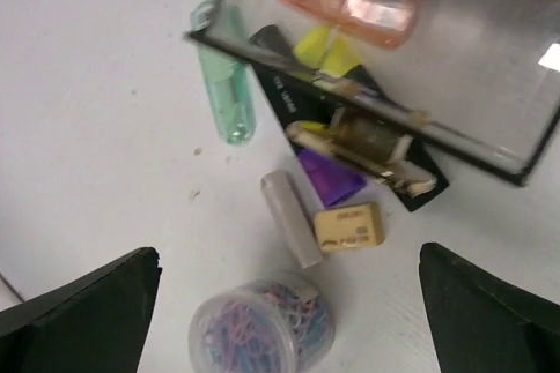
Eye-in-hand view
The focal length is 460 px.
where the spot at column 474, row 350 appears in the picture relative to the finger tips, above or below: below
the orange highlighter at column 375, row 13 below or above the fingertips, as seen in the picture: above
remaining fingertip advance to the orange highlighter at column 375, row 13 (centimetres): 12.4
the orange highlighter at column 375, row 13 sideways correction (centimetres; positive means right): 4.0
